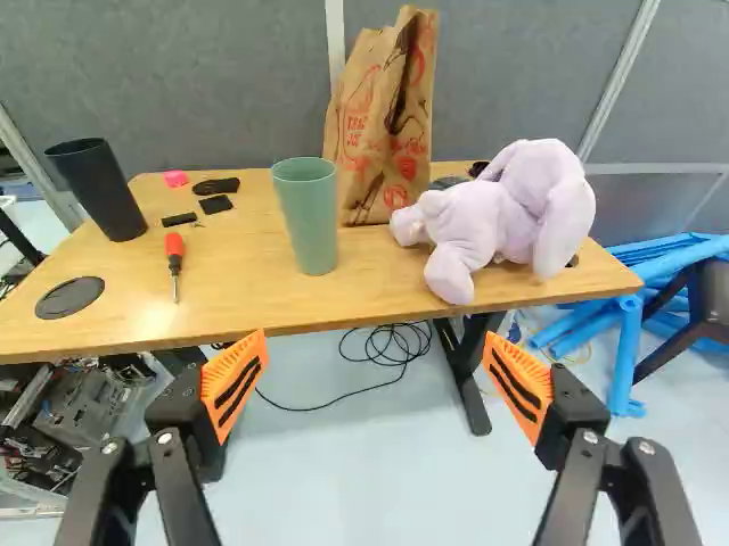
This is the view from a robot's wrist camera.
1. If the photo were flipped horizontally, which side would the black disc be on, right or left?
right
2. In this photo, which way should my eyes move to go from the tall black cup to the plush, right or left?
right
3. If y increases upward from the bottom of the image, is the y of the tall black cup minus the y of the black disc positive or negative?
positive
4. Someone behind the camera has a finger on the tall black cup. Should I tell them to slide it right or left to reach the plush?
right
